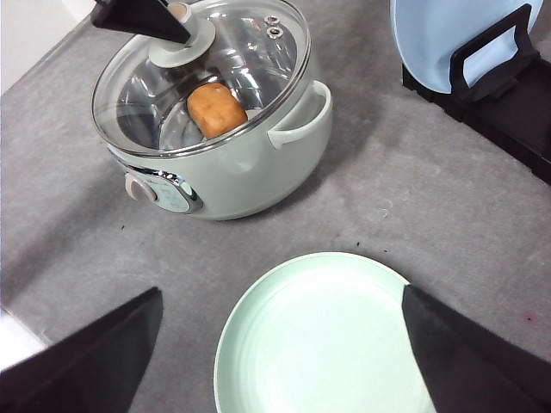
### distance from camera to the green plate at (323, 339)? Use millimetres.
The green plate at (323, 339) sits about 354 mm away.

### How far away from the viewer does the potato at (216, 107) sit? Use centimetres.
Close to 42.3 cm.

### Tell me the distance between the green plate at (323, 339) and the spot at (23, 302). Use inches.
The distance is about 14.8 in.

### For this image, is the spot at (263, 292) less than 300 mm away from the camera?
No

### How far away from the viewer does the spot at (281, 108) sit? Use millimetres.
352 mm, roughly.

